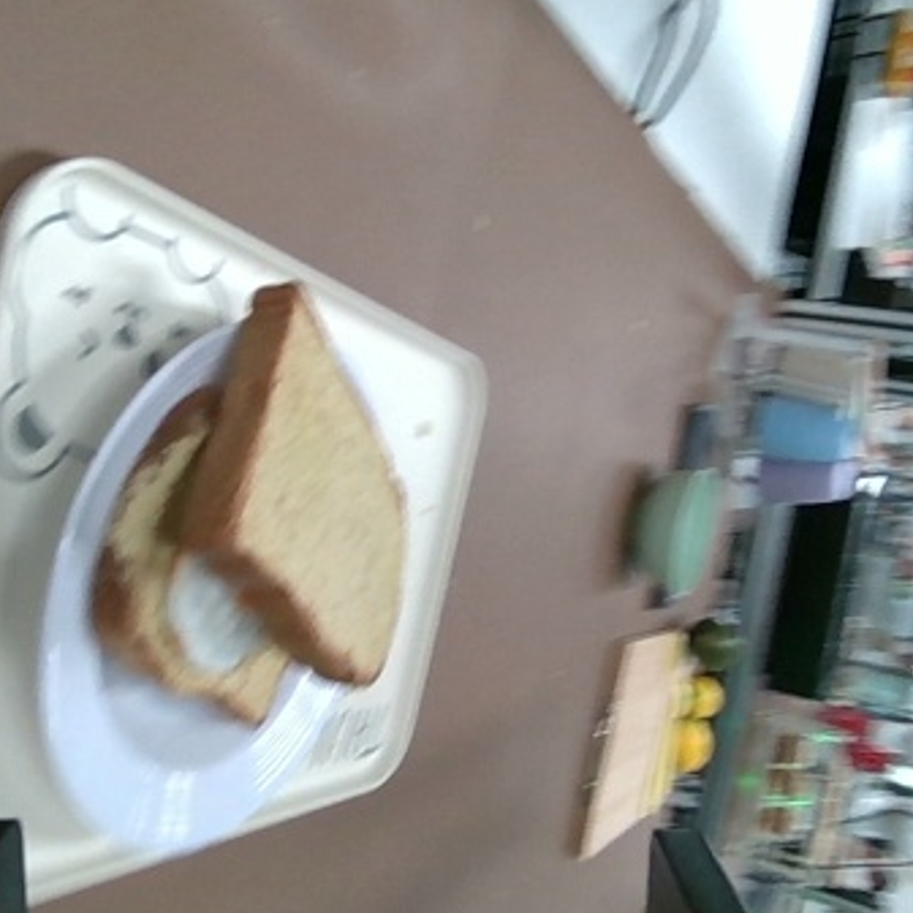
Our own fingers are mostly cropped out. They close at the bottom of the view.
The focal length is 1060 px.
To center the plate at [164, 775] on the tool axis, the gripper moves 9 centimeters left and 9 centimeters down.
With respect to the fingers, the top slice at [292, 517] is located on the left.
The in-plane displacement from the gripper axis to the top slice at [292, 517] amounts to 3 centimeters left and 3 centimeters up.
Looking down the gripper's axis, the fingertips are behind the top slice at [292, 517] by 22 centimeters.
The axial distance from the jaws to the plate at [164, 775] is 28 centimeters.
